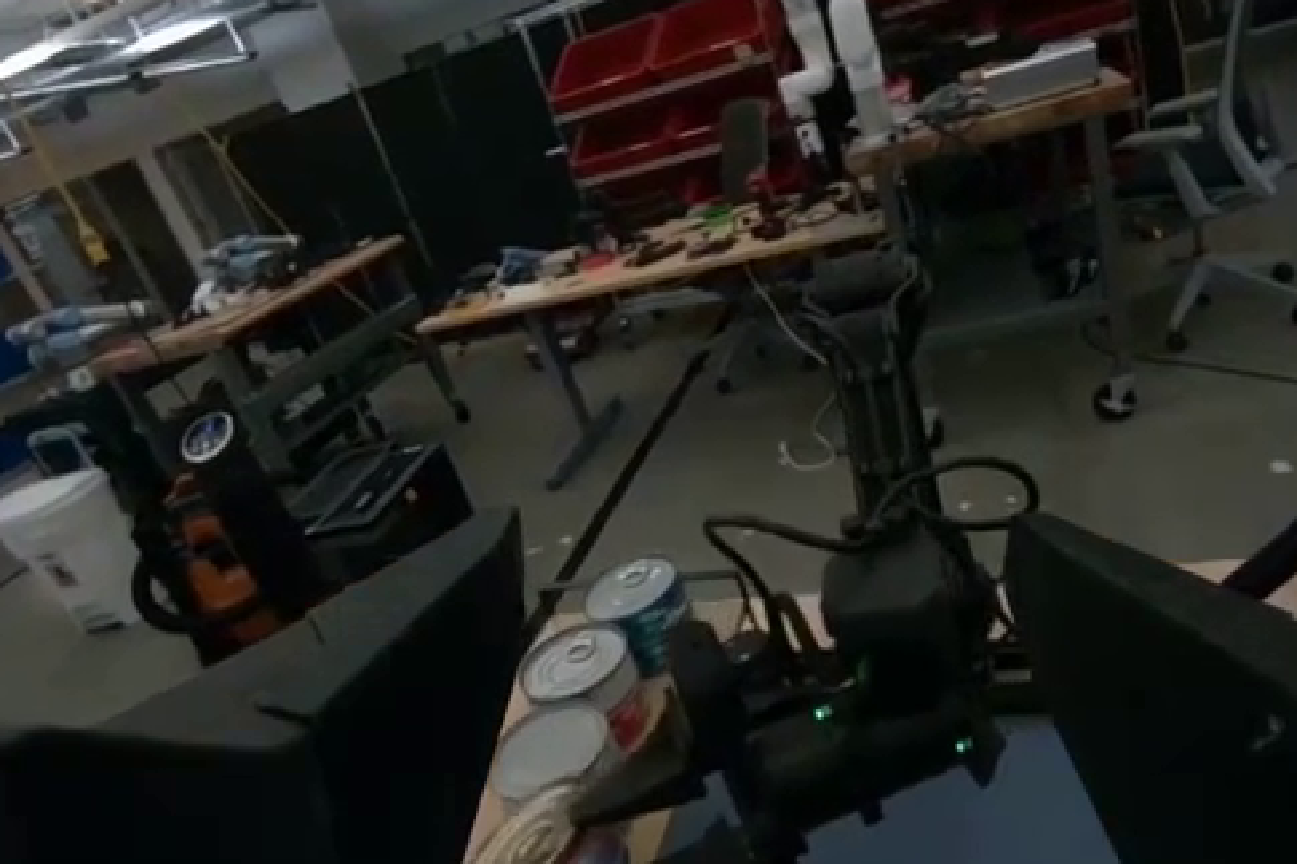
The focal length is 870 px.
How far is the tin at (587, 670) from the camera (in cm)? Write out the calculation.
Actual span: about 9.4 cm
Endpoints: (539, 644), (645, 702)
Span in the image = sqrt((645 - 539)^2 + (702 - 644)^2) = 121 px
Depth = focal length * actual span / span in the image = 870 * 9.4 / 121 = 67.6 cm
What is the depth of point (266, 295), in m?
3.577
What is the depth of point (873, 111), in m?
2.487
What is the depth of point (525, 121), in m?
4.541
